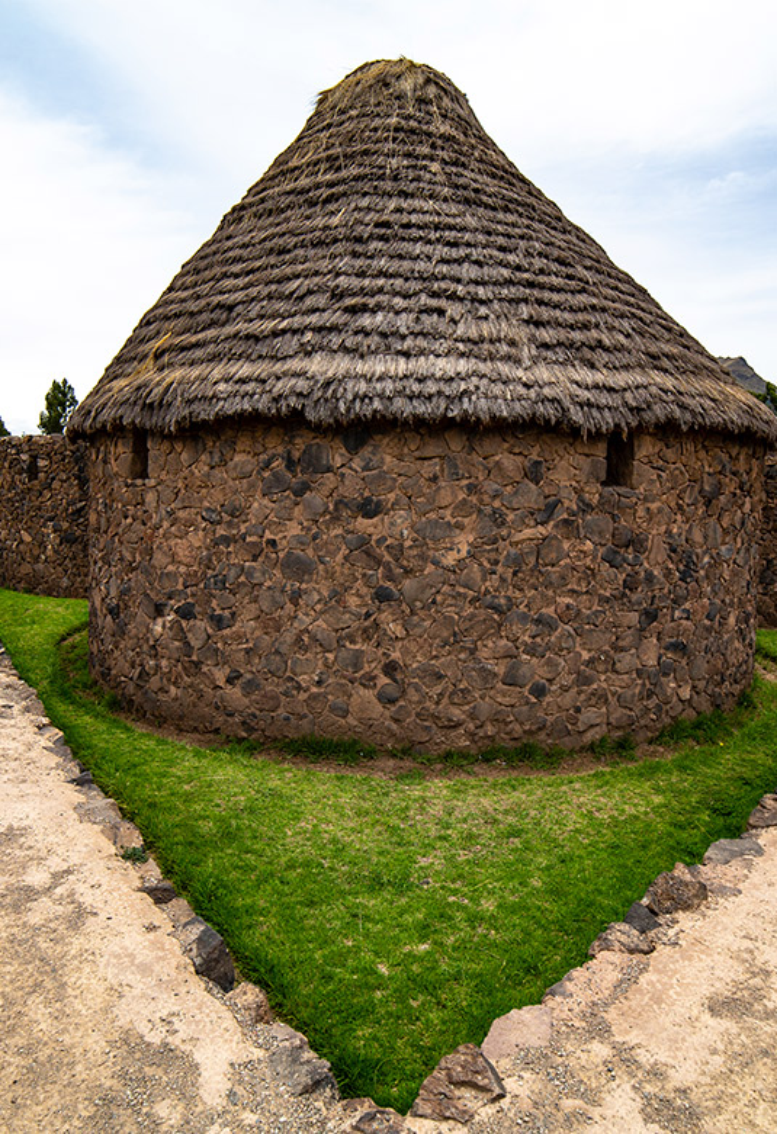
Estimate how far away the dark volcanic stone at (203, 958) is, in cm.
368.8
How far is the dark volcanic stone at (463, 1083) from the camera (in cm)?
290.0
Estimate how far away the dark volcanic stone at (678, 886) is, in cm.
433.6
